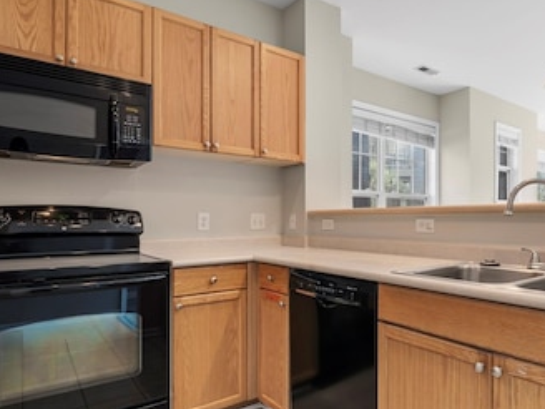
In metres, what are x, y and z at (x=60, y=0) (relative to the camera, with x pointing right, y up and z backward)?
(-0.94, 0.93, -2.24)

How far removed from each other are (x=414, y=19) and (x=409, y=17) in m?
0.05

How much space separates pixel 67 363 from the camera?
1.83m

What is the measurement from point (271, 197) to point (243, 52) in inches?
38.3

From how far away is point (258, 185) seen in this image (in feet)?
10.1

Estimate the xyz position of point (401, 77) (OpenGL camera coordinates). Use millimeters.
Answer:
(1461, 1388, -4575)

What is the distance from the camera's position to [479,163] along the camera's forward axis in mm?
4804

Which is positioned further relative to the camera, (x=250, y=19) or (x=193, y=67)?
(x=250, y=19)

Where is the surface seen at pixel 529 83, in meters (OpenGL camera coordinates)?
(2.97, 1.38, -4.50)

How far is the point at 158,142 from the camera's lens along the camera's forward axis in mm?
2415

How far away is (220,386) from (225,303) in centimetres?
43

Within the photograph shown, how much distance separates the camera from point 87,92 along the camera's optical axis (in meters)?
2.19

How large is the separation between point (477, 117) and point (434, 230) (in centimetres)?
343

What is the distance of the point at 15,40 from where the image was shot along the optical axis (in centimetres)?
214

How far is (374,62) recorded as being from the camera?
4.23m

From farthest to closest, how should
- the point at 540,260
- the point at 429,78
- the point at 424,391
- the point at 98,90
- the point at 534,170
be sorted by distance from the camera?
the point at 534,170
the point at 429,78
the point at 98,90
the point at 540,260
the point at 424,391

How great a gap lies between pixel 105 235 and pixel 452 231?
1.82m

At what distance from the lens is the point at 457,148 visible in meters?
4.86

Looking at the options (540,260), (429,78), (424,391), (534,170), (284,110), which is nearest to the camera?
(424,391)

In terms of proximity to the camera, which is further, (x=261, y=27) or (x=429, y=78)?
(x=429, y=78)

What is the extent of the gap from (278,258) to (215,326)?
485 mm

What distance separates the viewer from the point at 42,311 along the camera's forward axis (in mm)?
1773

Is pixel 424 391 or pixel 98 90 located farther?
pixel 98 90
